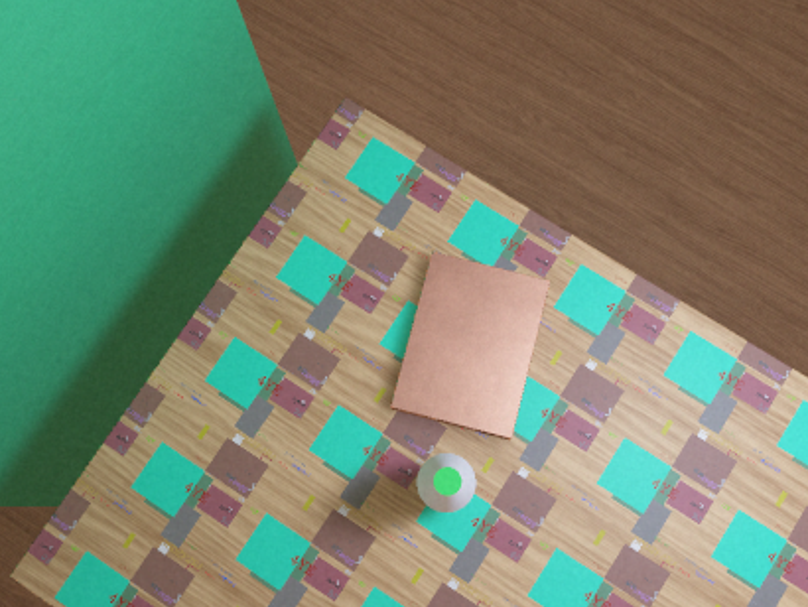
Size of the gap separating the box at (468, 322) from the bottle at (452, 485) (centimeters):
4.4
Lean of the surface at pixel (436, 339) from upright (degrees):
90
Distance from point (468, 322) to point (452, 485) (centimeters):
27.9
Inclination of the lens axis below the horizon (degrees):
77
